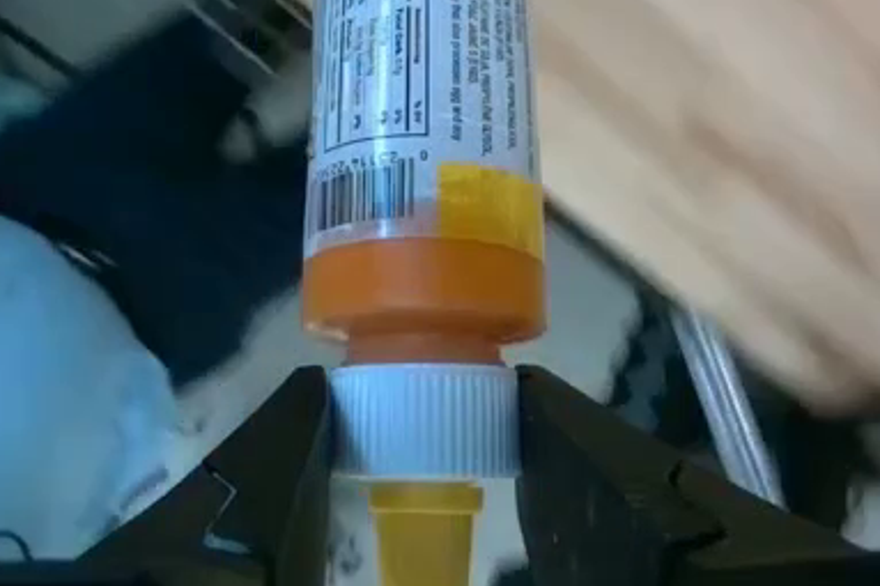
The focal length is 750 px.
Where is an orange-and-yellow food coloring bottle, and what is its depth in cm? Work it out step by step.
Position in the image: (419, 81)
Edges: (304, 279), (543, 279)
Apparent size = 543 - 304 = 239 px
Actual size ≈ 3.3 cm
Distance = focal length · actual size / apparent size = 750 · 3.3 / 239 = 10.4 cm
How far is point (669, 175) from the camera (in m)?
0.407
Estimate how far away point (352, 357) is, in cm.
10.0
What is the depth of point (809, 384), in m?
0.467
